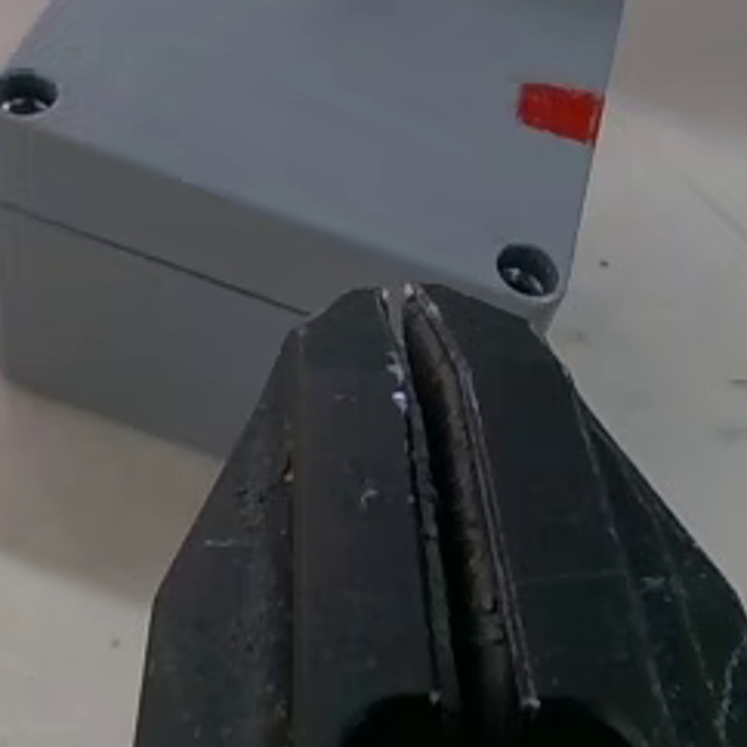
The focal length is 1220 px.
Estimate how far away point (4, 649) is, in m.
0.152
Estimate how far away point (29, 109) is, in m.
0.143
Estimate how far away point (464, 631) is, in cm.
6.4
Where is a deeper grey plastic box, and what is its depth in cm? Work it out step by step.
Location: (257, 121)
Edges: (14, 60), (573, 247)
Size in pixels = √((573 - 14)² + (247 - 60)²) = 589 px
Real size ≈ 6.9 cm
Distance from the camera = focal length × real size / size in pixels = 1220 × 6.9 / 589 = 14.3 cm
